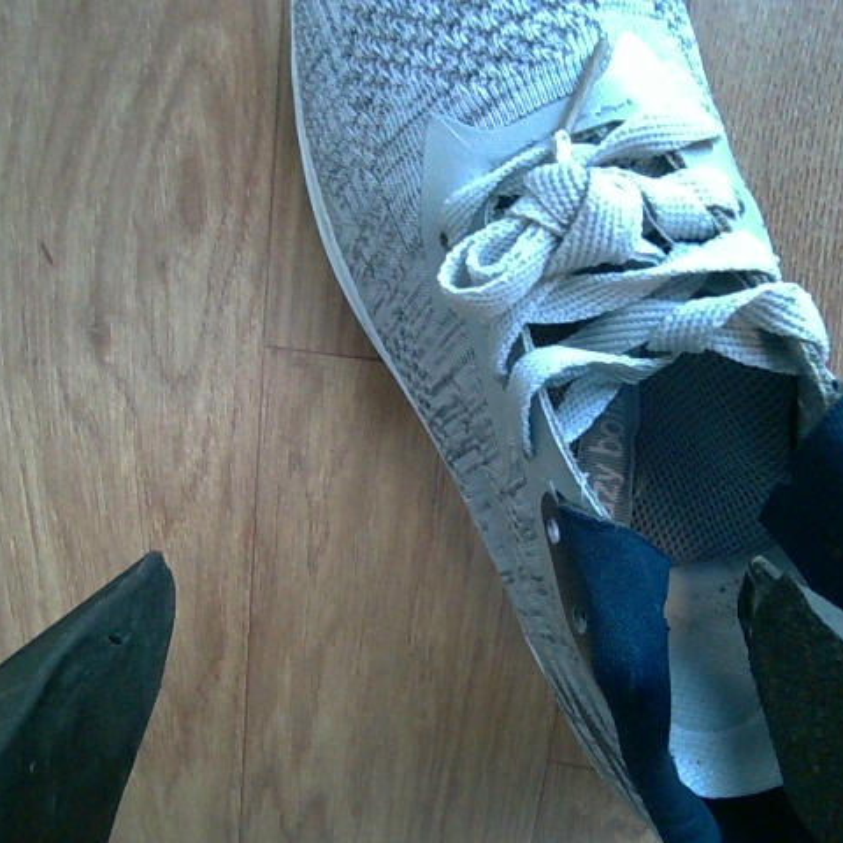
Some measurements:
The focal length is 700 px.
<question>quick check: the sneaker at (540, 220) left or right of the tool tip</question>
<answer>Right</answer>
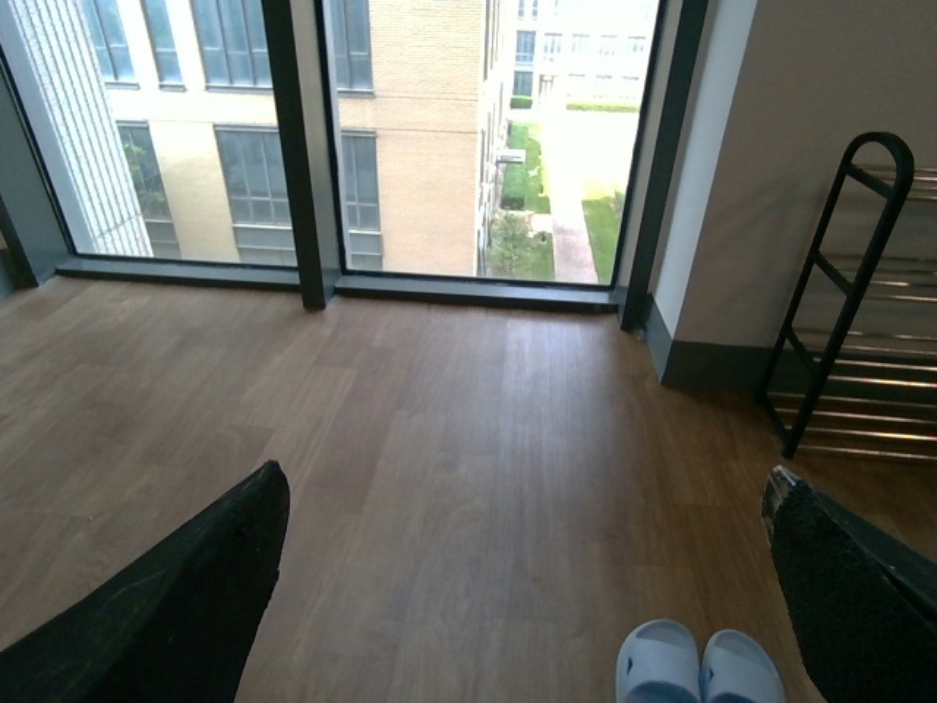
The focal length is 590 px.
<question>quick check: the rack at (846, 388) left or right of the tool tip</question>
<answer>Right</answer>
